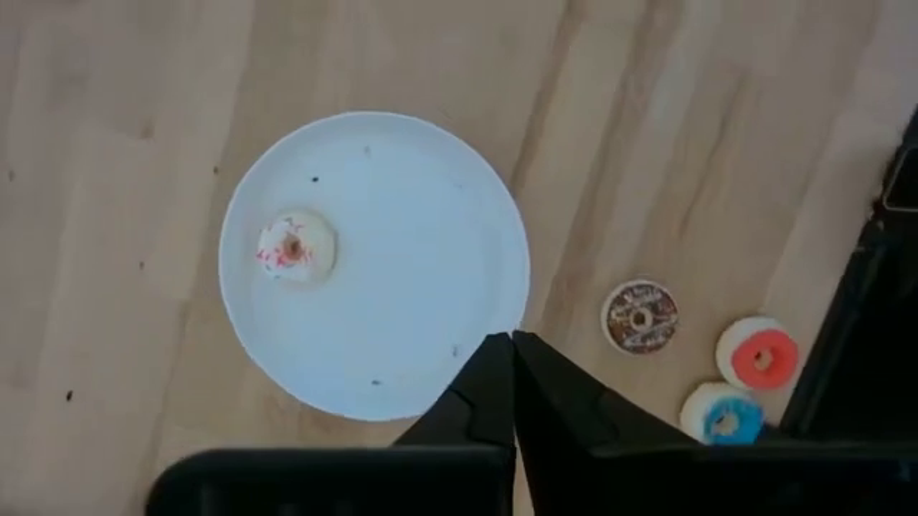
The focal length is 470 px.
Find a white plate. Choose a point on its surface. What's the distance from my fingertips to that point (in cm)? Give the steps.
Where the fingertips would meet: pixel (505, 343), depth ≈ 11.0 cm
White plate: pixel (429, 215), depth ≈ 30.2 cm
Forward = object depth − fingertip depth = 30.2 − 11.0 = 19.2 cm
Right of the fingertips ≈ -3.2 cm
Down from the fingertips ≈ -4.9 cm
Straight-line distance = √(forward² + right² + down²) = √(19.2² + (-3.2)² + (-4.9)²) = 20.1 cm
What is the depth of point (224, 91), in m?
0.295
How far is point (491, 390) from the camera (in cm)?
7.5
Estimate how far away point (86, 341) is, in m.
0.332
